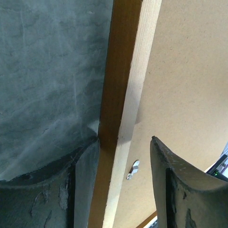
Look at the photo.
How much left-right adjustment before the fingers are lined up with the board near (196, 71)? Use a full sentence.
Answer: The left-right offset of the board near (196, 71) with respect to the end effector is 6.7 cm to the right.
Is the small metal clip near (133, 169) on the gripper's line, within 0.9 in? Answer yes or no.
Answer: No
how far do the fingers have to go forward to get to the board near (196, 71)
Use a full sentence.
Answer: Looking down the gripper's axis, the fingertips are behind the board near (196, 71) by 7.4 cm.
